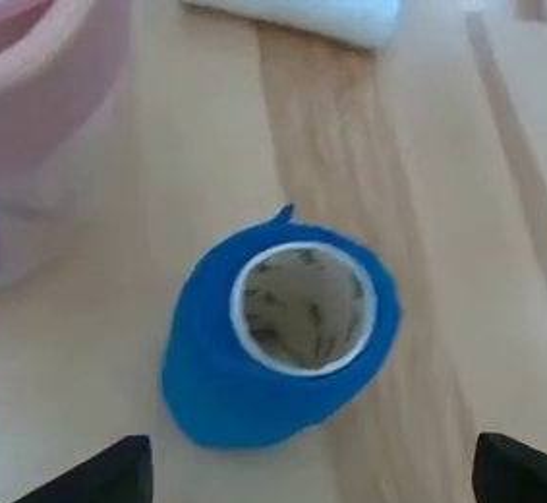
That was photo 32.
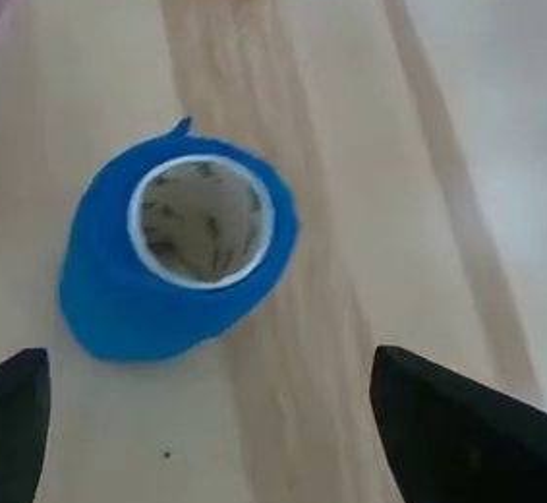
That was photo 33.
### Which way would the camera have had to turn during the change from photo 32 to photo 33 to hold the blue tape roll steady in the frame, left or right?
left

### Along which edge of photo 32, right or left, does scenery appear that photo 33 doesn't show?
left

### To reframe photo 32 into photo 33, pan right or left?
right

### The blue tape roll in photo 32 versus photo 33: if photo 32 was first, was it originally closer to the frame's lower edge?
yes

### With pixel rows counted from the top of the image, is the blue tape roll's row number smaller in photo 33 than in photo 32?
yes

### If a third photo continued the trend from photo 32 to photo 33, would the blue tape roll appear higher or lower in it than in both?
higher

